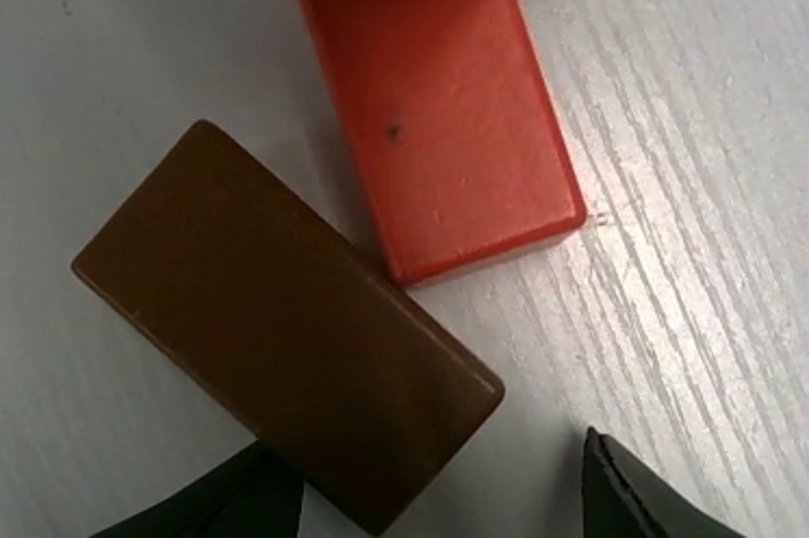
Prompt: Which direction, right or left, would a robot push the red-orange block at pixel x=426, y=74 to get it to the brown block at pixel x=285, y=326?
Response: left

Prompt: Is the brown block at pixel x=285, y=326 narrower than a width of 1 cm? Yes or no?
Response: No

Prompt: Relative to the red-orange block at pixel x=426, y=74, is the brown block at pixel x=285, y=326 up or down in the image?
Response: down

